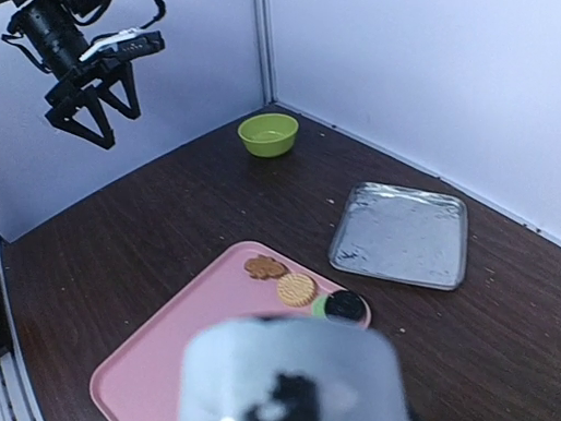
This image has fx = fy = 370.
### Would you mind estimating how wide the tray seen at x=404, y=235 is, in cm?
19.0 centimetres

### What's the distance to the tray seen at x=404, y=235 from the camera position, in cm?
53.5 centimetres

